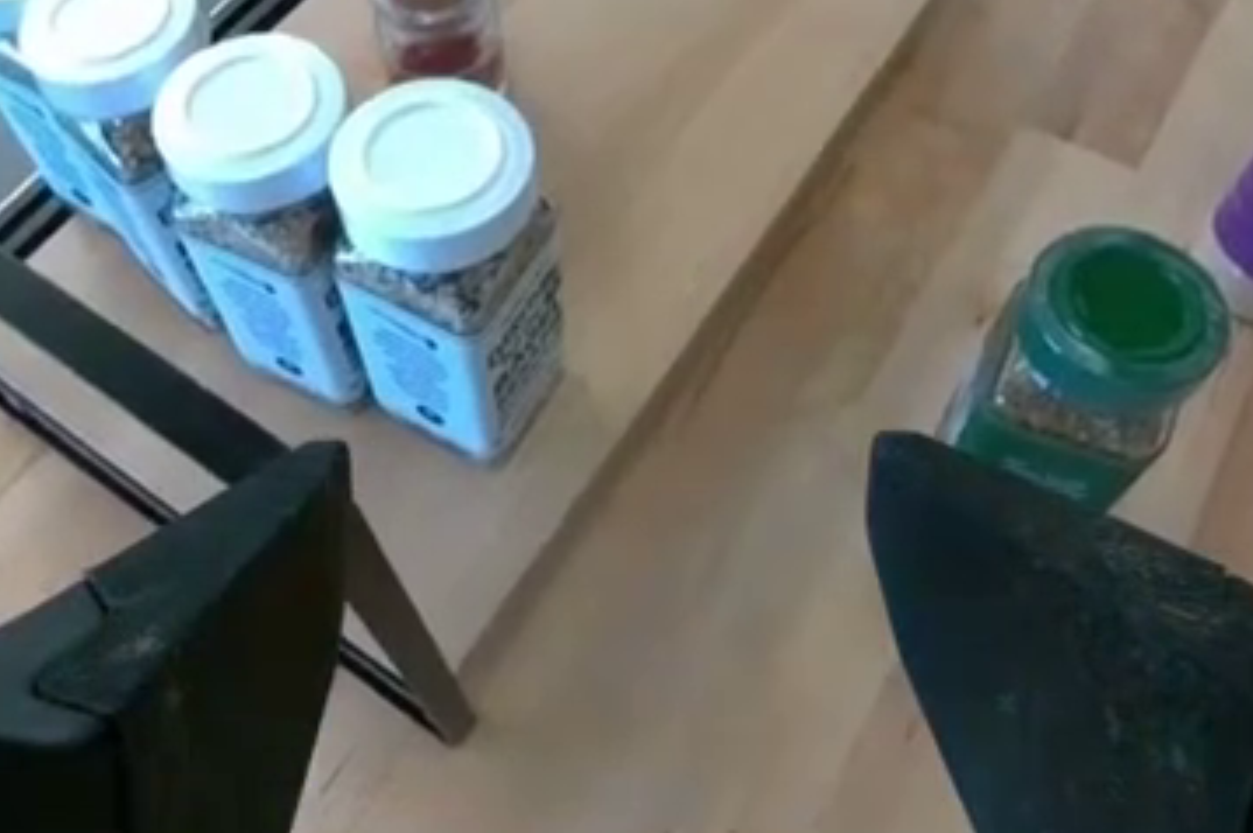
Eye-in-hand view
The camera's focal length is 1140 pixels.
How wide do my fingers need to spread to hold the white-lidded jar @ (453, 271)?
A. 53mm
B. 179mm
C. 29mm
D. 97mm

A.

